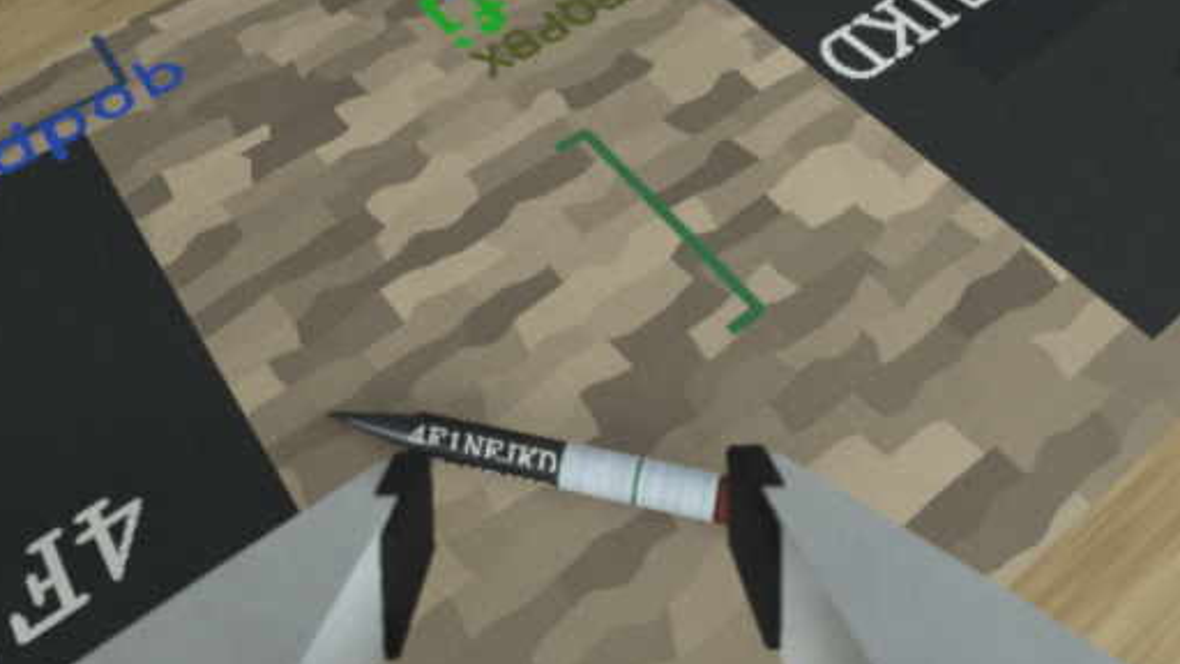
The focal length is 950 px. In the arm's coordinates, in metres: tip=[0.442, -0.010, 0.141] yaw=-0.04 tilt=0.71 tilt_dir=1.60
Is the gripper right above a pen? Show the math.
Pen: pixel (551, 462)
Spot straight below the gripper: (599, 588)
Error right in the picture ≈ -0.010 m
Error up in the picture ≈ 0.026 m
Picture right, in the arm's axes = (cos(yaw), sin(yaw)) = (cos(-0.04), sin(-0.04)) = (0.999, -0.040)
Picture up, in the arm's axes = (-sin(yaw), cos(yaw)) = (0.040, 0.999)
Move = error right × picture right + error up × picture up = -0.010 × (0.999, -0.040) + 0.026 × (0.040, 0.999) = (-0.009, 0.026) m
Target = tip + move = (0.442, -0.010) + (-0.009, 0.026) = (0.433, 0.016) m
Distance to move = √((-0.009)² + 0.026²) = 0.028 m
Lined up (within 0.02 m)? 0.028 ≥ 0.02, so no
